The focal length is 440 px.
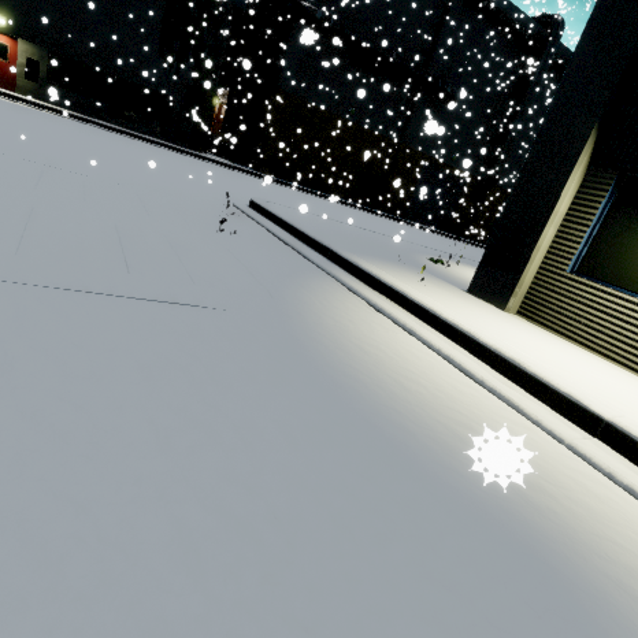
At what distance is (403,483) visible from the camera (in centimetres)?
220

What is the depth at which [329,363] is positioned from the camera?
136 inches

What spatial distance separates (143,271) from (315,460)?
2.79 metres

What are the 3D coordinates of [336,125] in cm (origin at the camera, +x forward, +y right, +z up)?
(3101, 123, 1297)

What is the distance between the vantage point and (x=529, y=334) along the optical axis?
5773 millimetres

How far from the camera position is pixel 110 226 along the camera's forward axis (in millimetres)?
5326

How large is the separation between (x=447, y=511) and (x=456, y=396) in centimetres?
164

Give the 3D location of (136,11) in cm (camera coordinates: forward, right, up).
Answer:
(2398, -926, 1548)

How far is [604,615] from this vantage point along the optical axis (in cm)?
175

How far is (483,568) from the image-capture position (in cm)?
179

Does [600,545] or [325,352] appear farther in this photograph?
[325,352]

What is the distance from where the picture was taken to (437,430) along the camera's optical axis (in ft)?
9.52

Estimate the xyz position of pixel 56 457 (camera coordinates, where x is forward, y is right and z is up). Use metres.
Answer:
(1.69, -1.02, -0.55)

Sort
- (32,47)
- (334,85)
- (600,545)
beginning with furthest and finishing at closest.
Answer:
1. (334,85)
2. (32,47)
3. (600,545)

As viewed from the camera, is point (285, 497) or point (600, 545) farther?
point (600, 545)

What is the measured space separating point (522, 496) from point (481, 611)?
105cm

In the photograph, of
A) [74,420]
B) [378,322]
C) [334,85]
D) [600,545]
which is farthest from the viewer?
[334,85]

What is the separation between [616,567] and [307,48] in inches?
1250

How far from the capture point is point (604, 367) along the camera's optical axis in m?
5.31

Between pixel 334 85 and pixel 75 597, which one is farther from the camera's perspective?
pixel 334 85

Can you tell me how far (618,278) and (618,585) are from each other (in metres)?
5.15

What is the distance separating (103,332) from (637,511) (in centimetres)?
359

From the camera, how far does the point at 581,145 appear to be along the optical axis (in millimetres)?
6377
